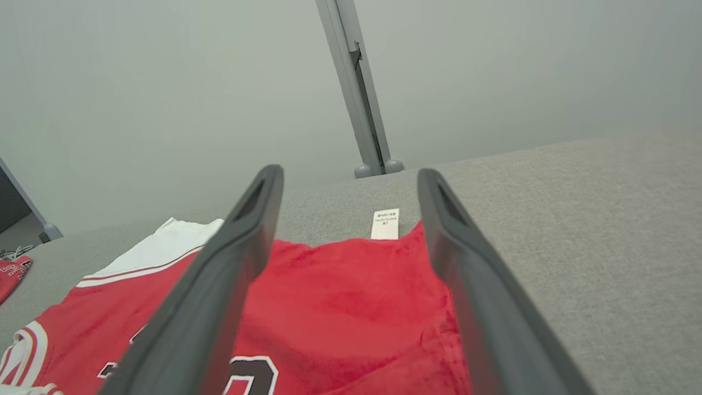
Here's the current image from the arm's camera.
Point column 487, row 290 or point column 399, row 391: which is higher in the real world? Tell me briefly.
Point column 487, row 290 is higher.
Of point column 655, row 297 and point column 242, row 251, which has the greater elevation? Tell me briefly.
It's point column 242, row 251.
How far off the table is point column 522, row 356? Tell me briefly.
It's 14.5 centimeters up.
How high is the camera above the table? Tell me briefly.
It's 20.4 centimeters up.
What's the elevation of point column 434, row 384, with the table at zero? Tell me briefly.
It's 3.8 centimeters up.
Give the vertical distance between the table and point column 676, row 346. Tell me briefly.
Its height is 0.0 centimeters.
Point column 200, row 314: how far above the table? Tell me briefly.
It's 16.1 centimeters up.
